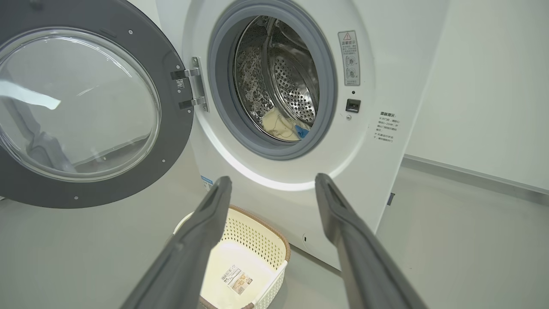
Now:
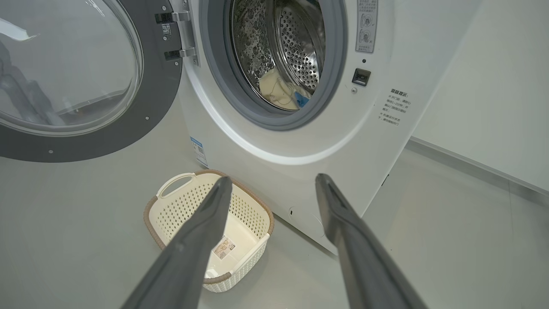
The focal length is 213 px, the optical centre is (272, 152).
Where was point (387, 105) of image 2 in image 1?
[379, 126]
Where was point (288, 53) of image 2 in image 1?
[283, 93]
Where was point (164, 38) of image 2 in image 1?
[178, 91]
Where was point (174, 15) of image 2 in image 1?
[186, 72]
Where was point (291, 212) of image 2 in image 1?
[304, 238]
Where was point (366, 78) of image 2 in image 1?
[357, 106]
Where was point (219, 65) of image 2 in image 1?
[226, 108]
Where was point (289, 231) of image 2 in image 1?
[305, 260]
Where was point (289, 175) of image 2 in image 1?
[299, 201]
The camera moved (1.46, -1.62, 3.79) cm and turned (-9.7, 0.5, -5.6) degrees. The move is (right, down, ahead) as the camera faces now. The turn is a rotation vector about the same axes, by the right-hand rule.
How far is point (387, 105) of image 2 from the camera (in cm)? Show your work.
In image 1: (379, 126)
Lens distortion: small
With the camera's turn undone = (379, 126) rotated by (9.7, -0.5, 5.6) degrees = (384, 100)
Shift in y = 100 - 105 = -5 px, too small to triangulate
Depth ~ 28.5 cm
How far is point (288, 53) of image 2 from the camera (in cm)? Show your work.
In image 1: (283, 93)
Lens distortion: small
With the camera's turn undone = (283, 93) rotated by (9.7, -0.5, 5.6) degrees = (290, 53)
Shift in x = 290 - 288 = 2 px, too small to triangulate
Depth ~ 64.7 cm
